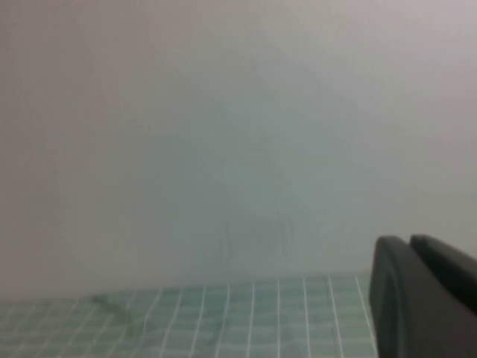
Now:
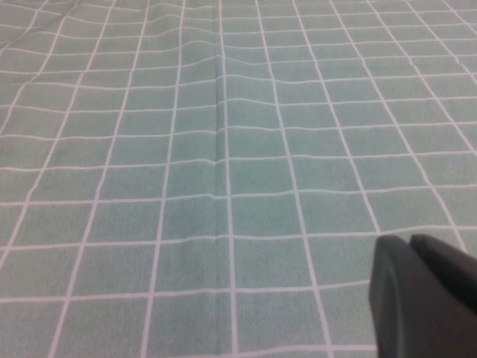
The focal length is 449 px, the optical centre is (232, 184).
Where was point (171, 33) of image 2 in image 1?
out of view
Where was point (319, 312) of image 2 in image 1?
out of view
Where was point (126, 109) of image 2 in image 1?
out of view
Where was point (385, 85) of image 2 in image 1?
out of view
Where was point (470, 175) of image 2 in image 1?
out of view
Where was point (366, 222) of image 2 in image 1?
out of view
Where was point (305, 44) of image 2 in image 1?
out of view
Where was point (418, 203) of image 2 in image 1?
out of view
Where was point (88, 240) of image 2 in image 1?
out of view
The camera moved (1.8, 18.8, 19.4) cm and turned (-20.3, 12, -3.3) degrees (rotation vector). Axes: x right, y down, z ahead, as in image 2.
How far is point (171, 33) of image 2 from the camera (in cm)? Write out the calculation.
Same point in image 1: out of view, so can't triangulate
Depth ≈ 52.6 cm
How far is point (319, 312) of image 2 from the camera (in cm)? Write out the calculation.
Same point in image 1: out of view, so can't triangulate
Depth ≈ 24.9 cm
